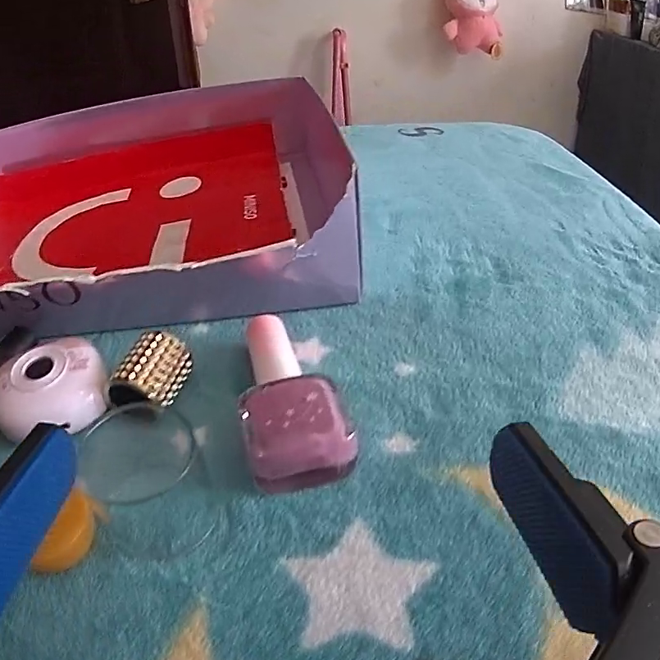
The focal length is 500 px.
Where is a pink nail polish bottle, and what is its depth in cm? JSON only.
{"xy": [301, 440], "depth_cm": 14.9}
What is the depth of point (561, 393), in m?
0.168
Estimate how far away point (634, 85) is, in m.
0.983
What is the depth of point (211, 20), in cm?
116.2
